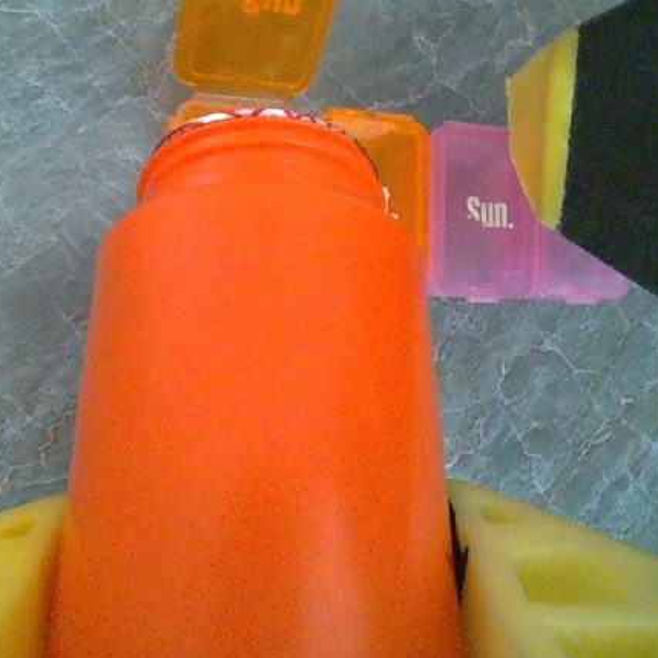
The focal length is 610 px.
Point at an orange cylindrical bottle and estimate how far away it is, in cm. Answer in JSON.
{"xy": [256, 516], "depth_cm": 6.1}
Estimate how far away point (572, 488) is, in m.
0.17
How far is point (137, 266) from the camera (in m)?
0.08
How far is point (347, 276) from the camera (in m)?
0.07
